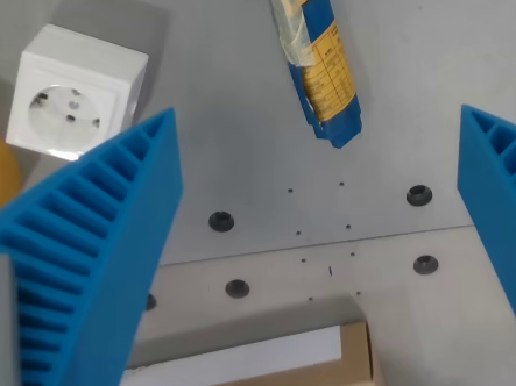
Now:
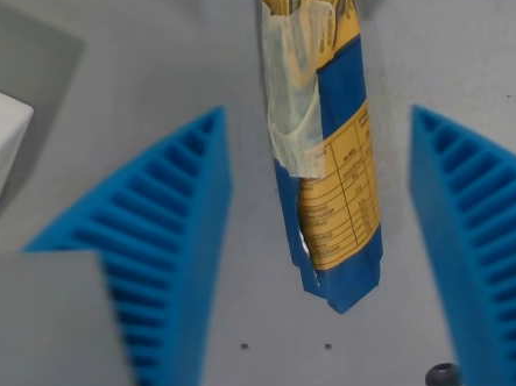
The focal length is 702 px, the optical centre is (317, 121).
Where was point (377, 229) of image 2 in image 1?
[354, 96]
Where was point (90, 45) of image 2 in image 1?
[175, 14]
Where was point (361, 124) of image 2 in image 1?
[333, 34]
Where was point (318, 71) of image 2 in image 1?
[302, 5]
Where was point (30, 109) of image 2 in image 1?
[147, 56]
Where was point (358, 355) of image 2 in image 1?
[361, 187]
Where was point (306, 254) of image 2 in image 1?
[313, 112]
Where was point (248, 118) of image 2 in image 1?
[270, 43]
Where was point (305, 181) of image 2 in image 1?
[305, 68]
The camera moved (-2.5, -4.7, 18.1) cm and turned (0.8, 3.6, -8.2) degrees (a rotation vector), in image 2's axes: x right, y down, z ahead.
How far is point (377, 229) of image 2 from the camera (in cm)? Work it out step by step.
In image 1: (354, 96)
Lens distortion: small
With the camera's turn undone = (354, 96) rotated by (-0.8, -3.6, 8.2) degrees = (312, 108)
Disparity in y = 108 − 229 = -121 px
Pixels from centre = 108 − 121 = -13 px
Depth = (focal length × move down − pixels from centre × move ahead) ÷ disparity = (702 × (-4.7) − (-13) × 18.1) ÷ (-121) = (-3299.4 − (-235.3)) ÷ (-121) = -3064.1 ÷ (-121) = 25.3 cm
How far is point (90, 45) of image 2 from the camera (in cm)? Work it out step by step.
In image 1: (175, 14)
Lens distortion: small
With the camera's turn undone = (175, 14) rotated by (-0.8, -3.6, 8.2) degrees = (145, 0)
Disparity in x = 145 − 90 = 55 px
Pixels from centre = 145 − 317 = -172 px
Depth = (focal length × move right − pixels from centre × move ahead) ÷ disparity = (702 × (-2.5) − (-172) × 18.1) ÷ 55 = (-1755 − (-3113.2)) ÷ 55 = 1358.2 ÷ 55 = 24.7 cm
